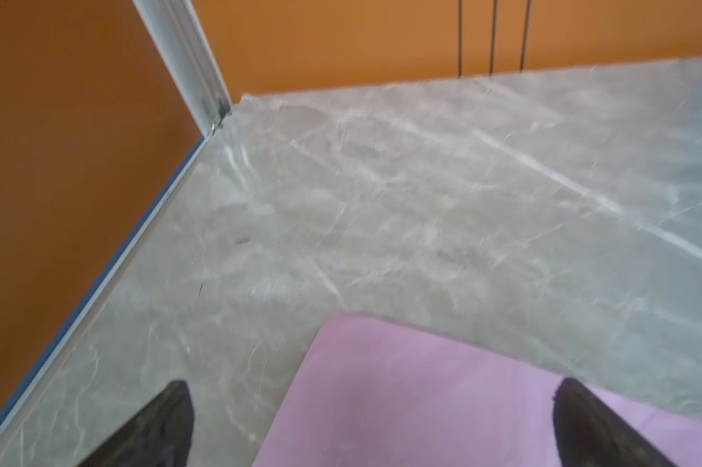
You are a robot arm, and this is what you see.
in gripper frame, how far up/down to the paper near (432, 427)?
Down: 10.7 centimetres
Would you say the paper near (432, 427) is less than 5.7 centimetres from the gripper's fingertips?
No
